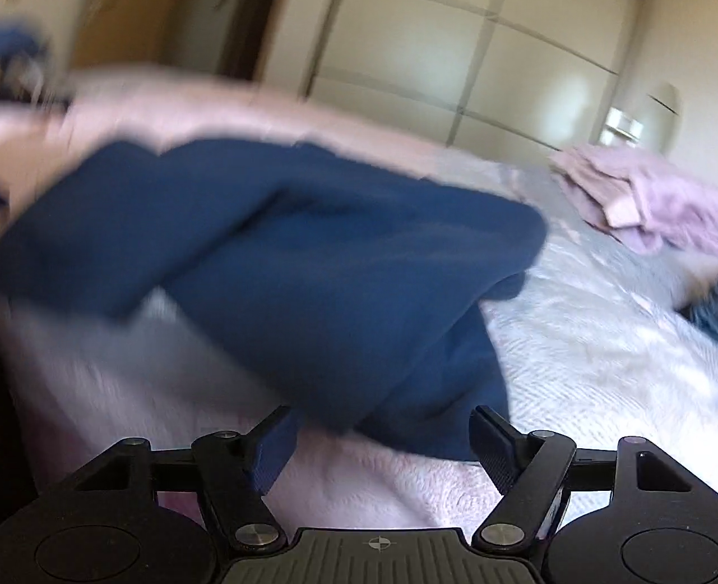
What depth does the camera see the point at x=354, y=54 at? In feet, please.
7.2
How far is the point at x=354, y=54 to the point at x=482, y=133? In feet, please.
2.9
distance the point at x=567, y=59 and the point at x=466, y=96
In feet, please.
2.3
